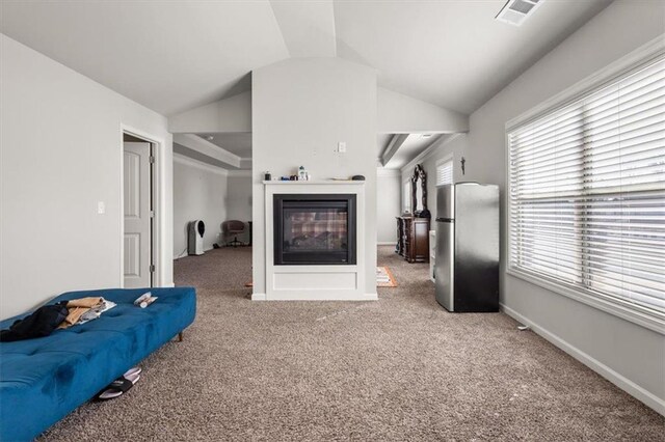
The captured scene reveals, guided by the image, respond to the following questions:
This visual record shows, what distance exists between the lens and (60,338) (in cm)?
174

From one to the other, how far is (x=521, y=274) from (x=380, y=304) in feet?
4.82

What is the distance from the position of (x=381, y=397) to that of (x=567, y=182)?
6.98 feet

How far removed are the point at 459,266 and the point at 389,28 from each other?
8.08 ft

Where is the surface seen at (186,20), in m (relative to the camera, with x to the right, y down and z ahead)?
(-1.27, -1.75, 2.80)

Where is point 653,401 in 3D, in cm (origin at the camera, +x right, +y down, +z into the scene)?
(174, 98, 175)

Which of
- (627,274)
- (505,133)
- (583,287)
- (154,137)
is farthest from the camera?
(154,137)

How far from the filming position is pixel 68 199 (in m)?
2.79

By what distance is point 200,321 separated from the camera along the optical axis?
3.14 m

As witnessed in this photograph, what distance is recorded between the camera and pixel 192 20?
2826 mm

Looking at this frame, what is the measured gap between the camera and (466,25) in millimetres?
2631

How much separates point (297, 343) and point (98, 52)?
300cm

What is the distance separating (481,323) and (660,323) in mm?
1497

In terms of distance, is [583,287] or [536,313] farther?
[536,313]

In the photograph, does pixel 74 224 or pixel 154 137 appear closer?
pixel 74 224

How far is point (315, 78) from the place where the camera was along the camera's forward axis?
3.93 meters

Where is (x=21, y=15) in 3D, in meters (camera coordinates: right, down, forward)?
(-2.10, -1.39, 2.18)

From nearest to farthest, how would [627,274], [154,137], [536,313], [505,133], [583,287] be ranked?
[627,274]
[583,287]
[536,313]
[505,133]
[154,137]

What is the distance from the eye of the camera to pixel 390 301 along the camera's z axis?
3.85 meters

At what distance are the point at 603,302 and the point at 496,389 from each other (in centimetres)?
93

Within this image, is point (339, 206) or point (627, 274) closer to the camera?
point (627, 274)

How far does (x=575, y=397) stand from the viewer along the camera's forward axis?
6.05 ft

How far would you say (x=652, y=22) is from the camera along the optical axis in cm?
175
